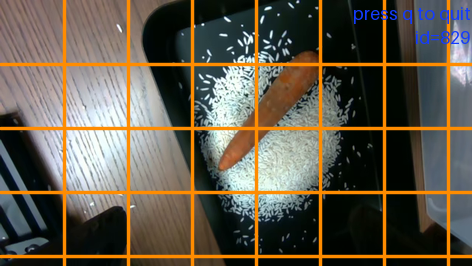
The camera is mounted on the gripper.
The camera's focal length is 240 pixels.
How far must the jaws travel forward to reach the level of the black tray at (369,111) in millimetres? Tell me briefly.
The black tray at (369,111): 150 millimetres.
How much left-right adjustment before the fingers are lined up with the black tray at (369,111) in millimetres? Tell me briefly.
For the black tray at (369,111): 130 millimetres right.
